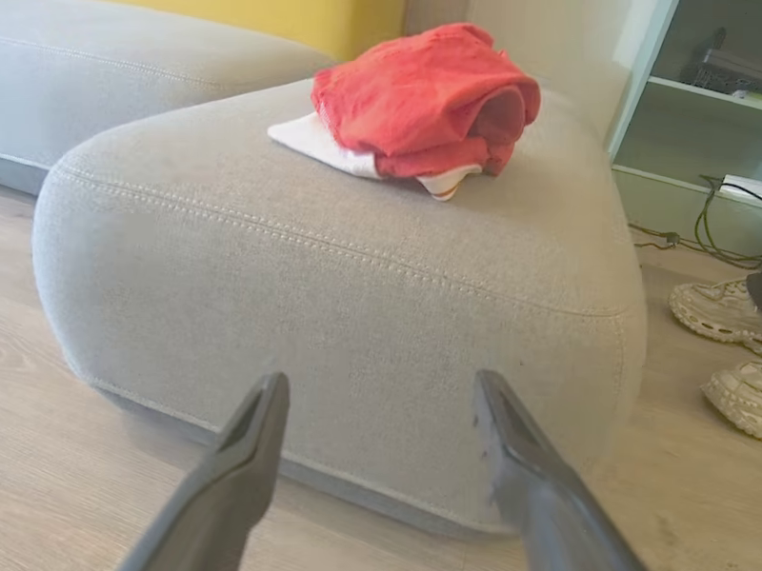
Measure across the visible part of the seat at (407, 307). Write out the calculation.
Real span ~ 55.1 cm
Endpoints: (40, 297), (646, 314)
Span in pixels = sqrt((646 - 40)**2 + (314 - 297)**2) = 606 px
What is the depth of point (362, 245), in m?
0.35
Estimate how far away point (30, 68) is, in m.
0.81
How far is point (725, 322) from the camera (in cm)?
98.6
